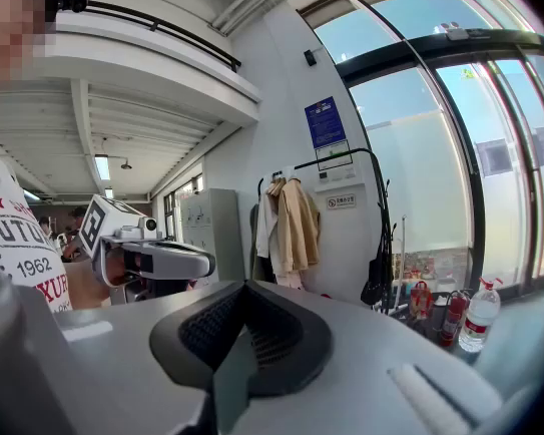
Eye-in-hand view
Operator: Depth to pixel (199, 138), please. Roughly is fine. Reply in plain English.
Robot: Pixel (199, 138) sits about 2.3m away.
Operator: What distance separates pixel (179, 99) from the spot at (373, 287)? Roughly is fine. Reply in plain English.
Robot: I'd say 2.3m.
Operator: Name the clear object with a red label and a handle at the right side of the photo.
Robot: A large plastic bottle
Operator: Which sits closer to the camera, pixel (179, 99) or the spot at (373, 287), in this frame? Reply in plain English.
Robot: Should be the spot at (373, 287).
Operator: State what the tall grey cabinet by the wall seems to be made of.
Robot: Metal
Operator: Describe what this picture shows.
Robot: A wide-angle view across a grey surface with a black gripper in front shows a bright, high-ceilinged room with clothes hanging on a rack, a grey cabinet, tall windows, and a white and black device on the left.
Operator: At what distance from the camera does pixel (112, 164) appear? Roughly is fine. Reply in plain English.
Robot: Maybe 2.1m.
